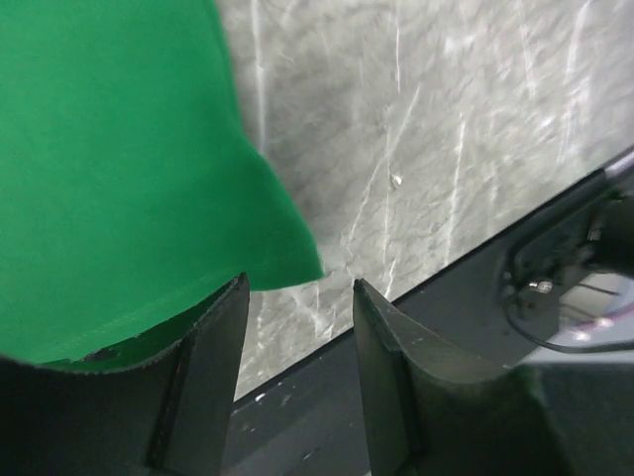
Input: What's the camera's distance to point (x=318, y=353)?
Output: 0.236 meters
Input: What's the camera's distance to point (x=478, y=250)?
Output: 0.271 meters
Input: What's the camera's distance to point (x=351, y=427)?
Output: 0.264 meters
Input: What's the camera's distance to point (x=530, y=15)?
Output: 0.231 meters
Input: What's the camera's distance to point (x=325, y=14)?
Output: 0.180 meters
